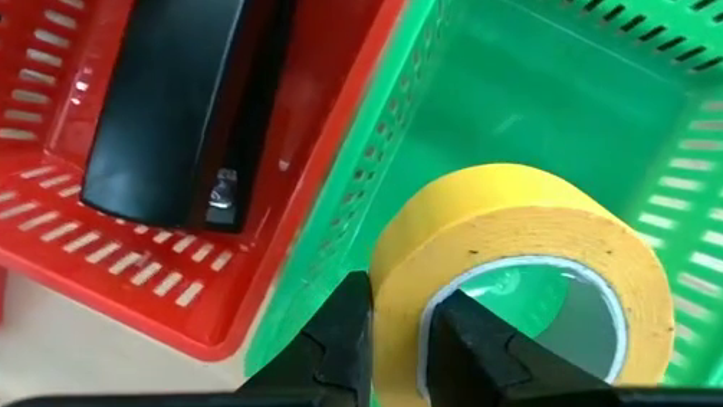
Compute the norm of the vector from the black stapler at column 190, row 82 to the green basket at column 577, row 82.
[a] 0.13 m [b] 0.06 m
a
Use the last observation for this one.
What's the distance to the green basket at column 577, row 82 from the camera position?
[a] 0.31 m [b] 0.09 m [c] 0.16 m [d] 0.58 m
c
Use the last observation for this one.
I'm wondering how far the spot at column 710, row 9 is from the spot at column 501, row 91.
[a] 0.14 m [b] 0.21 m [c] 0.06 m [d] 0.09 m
c
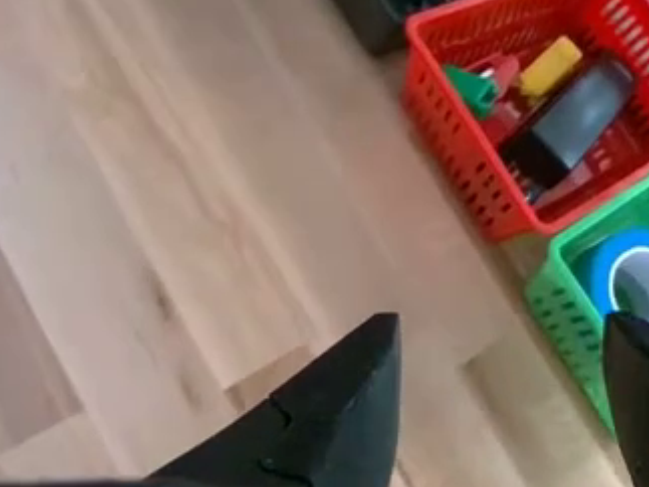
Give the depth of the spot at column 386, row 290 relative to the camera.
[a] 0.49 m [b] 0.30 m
b
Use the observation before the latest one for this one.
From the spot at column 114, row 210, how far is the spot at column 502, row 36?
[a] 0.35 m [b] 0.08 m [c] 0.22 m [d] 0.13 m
d
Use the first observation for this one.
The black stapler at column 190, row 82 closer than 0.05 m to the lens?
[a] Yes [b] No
b
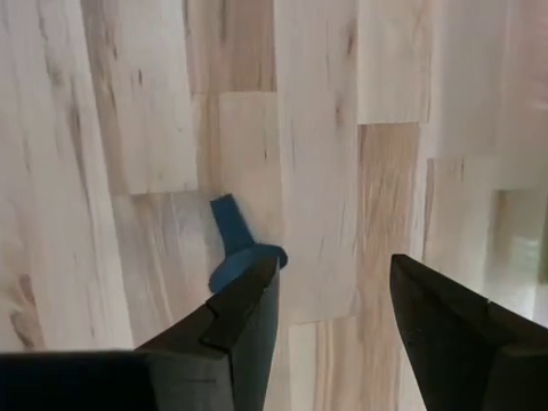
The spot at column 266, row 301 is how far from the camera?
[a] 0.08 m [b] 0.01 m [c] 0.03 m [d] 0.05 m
a
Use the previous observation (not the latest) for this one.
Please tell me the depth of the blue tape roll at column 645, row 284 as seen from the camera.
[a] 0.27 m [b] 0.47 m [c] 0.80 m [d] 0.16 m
a
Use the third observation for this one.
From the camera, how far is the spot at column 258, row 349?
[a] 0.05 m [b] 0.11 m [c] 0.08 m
c
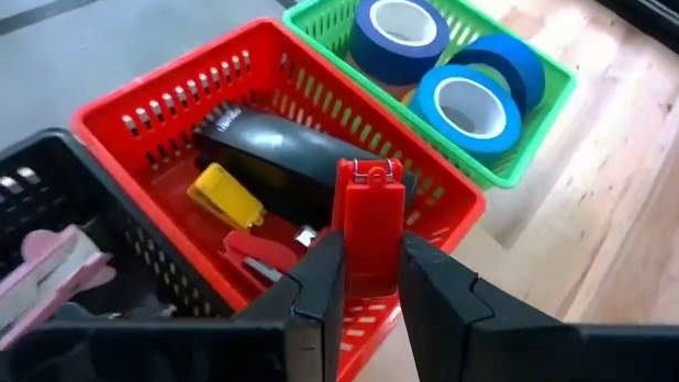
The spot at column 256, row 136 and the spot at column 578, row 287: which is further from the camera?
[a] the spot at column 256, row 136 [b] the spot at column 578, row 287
b
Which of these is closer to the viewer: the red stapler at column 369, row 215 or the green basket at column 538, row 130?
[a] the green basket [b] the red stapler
b
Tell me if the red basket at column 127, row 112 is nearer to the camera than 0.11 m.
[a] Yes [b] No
b
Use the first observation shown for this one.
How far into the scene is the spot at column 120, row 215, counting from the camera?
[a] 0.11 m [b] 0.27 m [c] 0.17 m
a
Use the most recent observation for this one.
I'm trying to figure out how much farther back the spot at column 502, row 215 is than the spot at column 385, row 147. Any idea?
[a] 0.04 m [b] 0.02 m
a
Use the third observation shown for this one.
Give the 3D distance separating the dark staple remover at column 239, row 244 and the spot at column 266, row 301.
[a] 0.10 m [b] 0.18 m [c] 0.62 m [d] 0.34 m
a
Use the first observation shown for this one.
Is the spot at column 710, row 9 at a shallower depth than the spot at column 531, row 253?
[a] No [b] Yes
a
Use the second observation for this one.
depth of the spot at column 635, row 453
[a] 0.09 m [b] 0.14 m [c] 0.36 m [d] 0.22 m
a
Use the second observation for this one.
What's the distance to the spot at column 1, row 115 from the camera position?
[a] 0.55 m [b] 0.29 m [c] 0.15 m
b
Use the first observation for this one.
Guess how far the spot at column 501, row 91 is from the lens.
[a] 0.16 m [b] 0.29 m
a
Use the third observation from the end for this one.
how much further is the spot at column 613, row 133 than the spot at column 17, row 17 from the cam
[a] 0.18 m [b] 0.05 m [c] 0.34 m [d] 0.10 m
b
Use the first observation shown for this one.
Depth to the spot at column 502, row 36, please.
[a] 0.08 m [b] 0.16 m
b
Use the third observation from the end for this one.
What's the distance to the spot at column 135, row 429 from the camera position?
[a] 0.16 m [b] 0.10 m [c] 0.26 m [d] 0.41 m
c
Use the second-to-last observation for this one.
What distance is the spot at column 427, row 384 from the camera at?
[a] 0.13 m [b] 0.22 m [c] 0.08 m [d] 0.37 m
c
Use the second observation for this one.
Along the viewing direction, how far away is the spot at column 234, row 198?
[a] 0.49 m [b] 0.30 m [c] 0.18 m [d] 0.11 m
b
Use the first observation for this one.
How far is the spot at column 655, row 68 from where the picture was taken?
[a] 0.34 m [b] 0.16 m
b
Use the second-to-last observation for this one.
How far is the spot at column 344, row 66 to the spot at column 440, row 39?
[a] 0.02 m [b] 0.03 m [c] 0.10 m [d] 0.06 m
d
